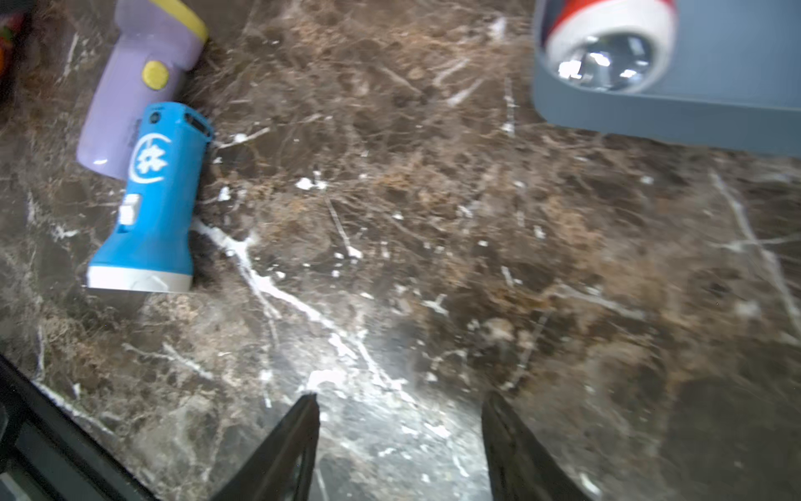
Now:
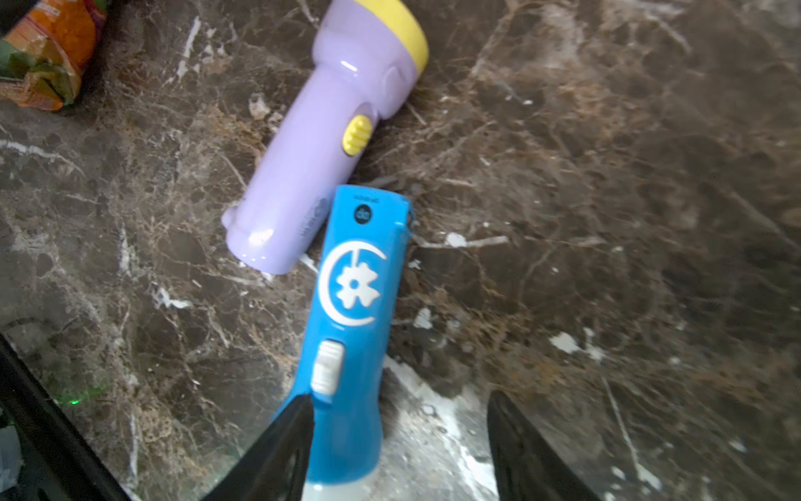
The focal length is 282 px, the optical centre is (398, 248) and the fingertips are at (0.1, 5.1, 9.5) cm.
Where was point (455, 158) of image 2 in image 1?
[237, 86]
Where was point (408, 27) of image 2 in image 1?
[169, 2]
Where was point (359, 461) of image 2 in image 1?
[152, 263]
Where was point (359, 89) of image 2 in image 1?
[147, 44]
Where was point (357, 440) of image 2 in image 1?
[152, 252]
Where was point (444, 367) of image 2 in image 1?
[238, 222]
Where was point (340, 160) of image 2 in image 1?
[147, 93]
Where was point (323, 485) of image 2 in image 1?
[114, 267]
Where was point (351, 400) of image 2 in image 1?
[148, 228]
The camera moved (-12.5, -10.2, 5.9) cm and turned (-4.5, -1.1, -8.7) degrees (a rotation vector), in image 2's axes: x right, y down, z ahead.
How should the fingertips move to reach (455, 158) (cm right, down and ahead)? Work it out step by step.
Same point in image 1: (237, 86)
Lens distortion: small
With the camera's turn undone = (237, 86) rotated by (4.5, 1.1, 8.7) degrees = (265, 33)
Parallax in x = 265 - 455 = -190 px
Pixels from centre = 265 - 398 = -133 px
Depth = (focal length * move right - pixels from centre * move ahead) / parallax = (282 * (-12.5) - (-133) * 5.9) / (-190) = (-3525 - (-784.7)) / (-190) = -2740.3 / (-190) = 14.4 cm
Right of the camera: about 2.9 cm
Down from the camera: about -4.3 cm
From the fingertips = (right, down, depth) - fingertips = (2.9, -4.3, 14.4) - (0.1, 5.1, 9.5) = (2.8, -9.4, 4.9) cm
Would the fingertips close on that exact spot? no
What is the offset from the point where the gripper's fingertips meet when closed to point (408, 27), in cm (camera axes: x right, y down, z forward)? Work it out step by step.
Same point in image 1: (169, 2)
Lens distortion: small
With the camera's turn undone = (169, 2) rotated by (4.5, 1.1, 8.7) degrees = (204, -71)
Parallax in x = 204 - 408 = -204 px
Pixels from centre = 204 - 398 = -194 px
Depth = (focal length * move right - pixels from centre * move ahead) / parallax = (282 * (-12.5) - (-194) * 5.9) / (-204) = (-3525 - (-1144.6)) / (-204) = -2380.4 / (-204) = 11.7 cm
Right of the camera: about 0.4 cm
Down from the camera: about -8.6 cm
From the fingertips = (right, down, depth) - fingertips = (0.4, -8.6, 11.7) - (0.1, 5.1, 9.5) = (0.3, -13.7, 2.2) cm
Would the fingertips close on that exact spot? no
